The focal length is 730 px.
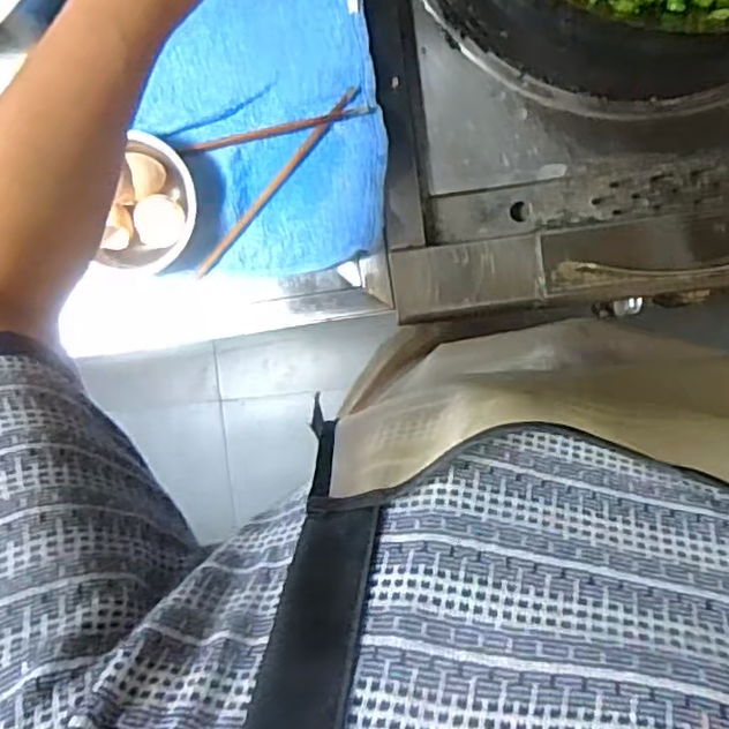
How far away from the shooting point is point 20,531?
24.6cm

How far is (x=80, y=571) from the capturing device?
0.24m

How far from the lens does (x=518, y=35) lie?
0.64m

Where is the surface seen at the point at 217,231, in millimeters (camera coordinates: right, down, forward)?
(-137, -124, 675)

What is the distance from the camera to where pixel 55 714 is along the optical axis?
0.653 ft

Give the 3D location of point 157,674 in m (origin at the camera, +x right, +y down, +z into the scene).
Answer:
(-0.061, 0.092, 0.216)

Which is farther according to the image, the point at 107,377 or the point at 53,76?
the point at 107,377

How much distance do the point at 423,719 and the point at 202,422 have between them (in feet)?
4.44

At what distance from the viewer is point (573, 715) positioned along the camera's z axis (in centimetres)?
19.3

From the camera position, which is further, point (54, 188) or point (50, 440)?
point (54, 188)

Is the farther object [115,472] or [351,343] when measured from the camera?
[351,343]

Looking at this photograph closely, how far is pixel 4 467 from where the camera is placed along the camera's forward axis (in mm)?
263

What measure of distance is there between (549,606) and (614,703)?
0.106ft

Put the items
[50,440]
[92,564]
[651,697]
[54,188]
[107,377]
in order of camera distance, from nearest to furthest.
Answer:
[651,697]
[92,564]
[50,440]
[54,188]
[107,377]

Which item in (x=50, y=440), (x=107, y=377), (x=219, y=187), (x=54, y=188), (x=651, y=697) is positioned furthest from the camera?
(x=107, y=377)

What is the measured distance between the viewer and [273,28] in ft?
2.17

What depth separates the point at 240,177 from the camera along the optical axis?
2.196ft

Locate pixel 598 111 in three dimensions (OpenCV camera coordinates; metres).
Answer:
(0.220, -0.238, 0.684)

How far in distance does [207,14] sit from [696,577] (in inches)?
24.88

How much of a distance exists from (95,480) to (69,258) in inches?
5.69

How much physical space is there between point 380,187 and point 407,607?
19.58 inches

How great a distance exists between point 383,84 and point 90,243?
370mm

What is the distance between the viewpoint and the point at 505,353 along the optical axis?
47.2cm
